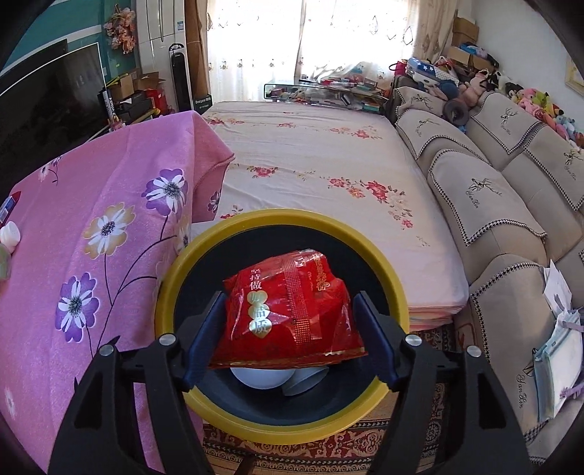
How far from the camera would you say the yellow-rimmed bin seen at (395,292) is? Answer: I'd estimate 19.1 centimetres.
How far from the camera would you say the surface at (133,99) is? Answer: I'd estimate 130.1 centimetres.
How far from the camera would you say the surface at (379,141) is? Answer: I'd estimate 145.4 centimetres.
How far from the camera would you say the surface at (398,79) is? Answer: I'd estimate 156.9 centimetres.
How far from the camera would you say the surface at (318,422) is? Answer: I'd estimate 12.7 centimetres.
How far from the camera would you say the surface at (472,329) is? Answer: I'd estimate 60.3 centimetres.
